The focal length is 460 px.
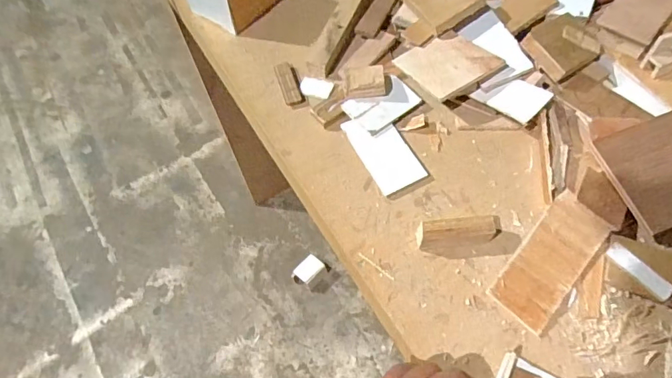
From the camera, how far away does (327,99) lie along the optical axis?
0.528 meters

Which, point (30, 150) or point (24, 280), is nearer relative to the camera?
point (24, 280)

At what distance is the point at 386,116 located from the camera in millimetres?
497

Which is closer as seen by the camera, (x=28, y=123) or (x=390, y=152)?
(x=390, y=152)

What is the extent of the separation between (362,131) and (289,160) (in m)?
0.085

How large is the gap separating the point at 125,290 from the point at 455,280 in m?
1.146

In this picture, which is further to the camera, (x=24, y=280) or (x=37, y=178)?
(x=37, y=178)

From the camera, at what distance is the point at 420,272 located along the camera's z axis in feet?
1.397

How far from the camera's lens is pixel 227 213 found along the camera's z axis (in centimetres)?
139.8

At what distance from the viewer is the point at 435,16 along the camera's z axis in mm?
531

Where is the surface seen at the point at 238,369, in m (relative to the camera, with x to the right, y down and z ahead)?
(-0.249, 0.462, 1.177)

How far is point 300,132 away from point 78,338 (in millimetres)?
1082

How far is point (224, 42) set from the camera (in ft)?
1.880

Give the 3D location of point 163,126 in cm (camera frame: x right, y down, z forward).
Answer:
(-58.0, -20.9, 154.6)

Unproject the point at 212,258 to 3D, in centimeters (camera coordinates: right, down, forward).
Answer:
(-35.9, 20.3, 133.2)

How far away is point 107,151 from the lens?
1518 millimetres

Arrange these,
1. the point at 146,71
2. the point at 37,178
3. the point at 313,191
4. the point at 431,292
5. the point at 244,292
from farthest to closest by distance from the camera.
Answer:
the point at 146,71, the point at 37,178, the point at 244,292, the point at 313,191, the point at 431,292

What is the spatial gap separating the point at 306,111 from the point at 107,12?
65.70 inches

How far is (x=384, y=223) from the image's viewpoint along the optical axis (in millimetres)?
450

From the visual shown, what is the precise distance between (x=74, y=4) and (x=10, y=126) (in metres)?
0.609

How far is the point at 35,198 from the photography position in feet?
4.692

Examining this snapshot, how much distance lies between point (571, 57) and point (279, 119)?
0.319 m

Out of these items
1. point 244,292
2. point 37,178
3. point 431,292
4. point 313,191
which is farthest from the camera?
point 37,178
